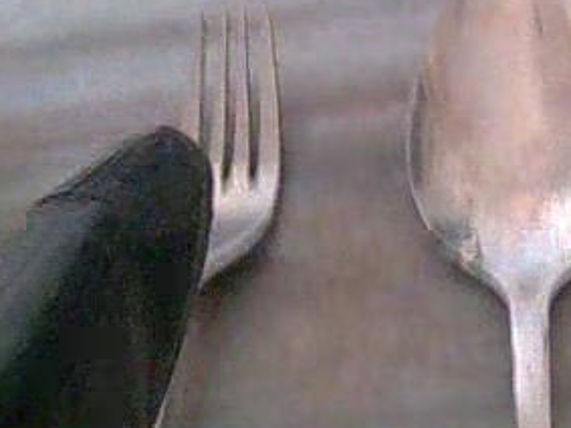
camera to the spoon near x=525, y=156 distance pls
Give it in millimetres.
134 millimetres
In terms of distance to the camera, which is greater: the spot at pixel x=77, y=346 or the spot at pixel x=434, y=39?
the spot at pixel x=434, y=39
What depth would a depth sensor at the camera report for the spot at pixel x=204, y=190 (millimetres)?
103 millimetres
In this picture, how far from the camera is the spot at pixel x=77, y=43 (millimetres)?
205 millimetres
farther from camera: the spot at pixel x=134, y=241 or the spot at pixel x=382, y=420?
the spot at pixel x=382, y=420
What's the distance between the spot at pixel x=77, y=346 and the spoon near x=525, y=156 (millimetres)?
87 millimetres
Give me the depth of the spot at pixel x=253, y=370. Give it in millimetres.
130 millimetres
